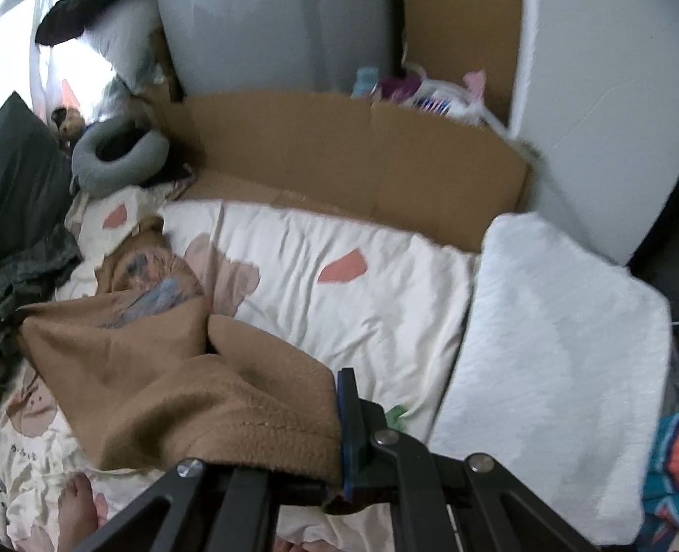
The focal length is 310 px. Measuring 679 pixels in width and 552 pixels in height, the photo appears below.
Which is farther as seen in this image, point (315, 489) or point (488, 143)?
point (488, 143)

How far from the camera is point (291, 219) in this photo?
54.9 centimetres

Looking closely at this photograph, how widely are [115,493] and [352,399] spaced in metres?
0.414

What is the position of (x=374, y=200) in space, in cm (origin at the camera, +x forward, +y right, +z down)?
(52.6, 6.2, -13.2)

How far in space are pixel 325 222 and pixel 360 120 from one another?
189mm

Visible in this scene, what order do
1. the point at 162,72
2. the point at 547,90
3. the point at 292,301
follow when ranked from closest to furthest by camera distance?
the point at 547,90, the point at 292,301, the point at 162,72

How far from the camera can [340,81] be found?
1.665 ft

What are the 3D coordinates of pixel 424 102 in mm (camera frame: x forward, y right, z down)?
(397, 128, -262)

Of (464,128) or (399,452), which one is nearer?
(399,452)

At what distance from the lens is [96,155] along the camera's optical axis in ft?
1.931

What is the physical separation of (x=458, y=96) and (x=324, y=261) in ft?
1.106

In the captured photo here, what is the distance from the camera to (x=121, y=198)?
0.585 m

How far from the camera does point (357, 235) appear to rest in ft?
1.655

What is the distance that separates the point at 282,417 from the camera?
8.4 centimetres

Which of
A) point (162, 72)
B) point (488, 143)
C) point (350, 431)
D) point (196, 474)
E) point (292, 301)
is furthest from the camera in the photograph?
point (162, 72)

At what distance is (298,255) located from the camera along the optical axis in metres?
0.491

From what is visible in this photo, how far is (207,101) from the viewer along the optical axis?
565mm

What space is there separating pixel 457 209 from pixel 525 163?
13.9 cm

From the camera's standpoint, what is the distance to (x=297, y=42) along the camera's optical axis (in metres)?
0.426

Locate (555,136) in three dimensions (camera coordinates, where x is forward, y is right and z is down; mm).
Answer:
(278, 265, -176)

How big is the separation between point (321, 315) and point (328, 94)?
34.4 centimetres

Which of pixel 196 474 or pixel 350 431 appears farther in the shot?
pixel 350 431

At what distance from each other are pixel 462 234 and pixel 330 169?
25.5 centimetres
